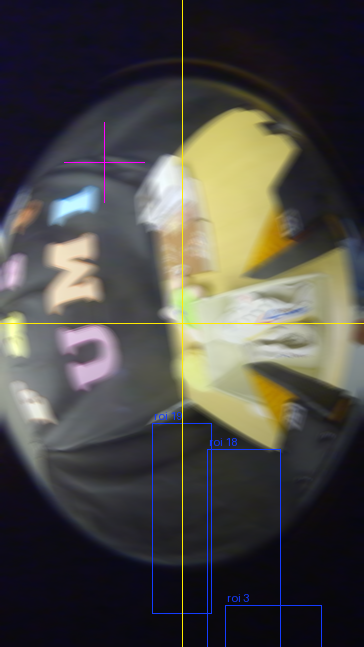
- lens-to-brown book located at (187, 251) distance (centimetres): 51.4
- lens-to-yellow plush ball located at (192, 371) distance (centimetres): 55.2
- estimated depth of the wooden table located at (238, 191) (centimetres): 33.2
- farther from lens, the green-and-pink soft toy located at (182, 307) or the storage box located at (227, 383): green-and-pink soft toy
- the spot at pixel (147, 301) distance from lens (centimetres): 85.1
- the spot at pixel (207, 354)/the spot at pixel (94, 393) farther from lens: spot at pixel (94, 393)
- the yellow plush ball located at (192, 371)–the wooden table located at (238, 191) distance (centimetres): 58.7
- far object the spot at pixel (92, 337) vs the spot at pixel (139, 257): spot at pixel (139, 257)
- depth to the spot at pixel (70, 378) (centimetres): 57.6
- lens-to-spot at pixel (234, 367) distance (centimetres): 38.3
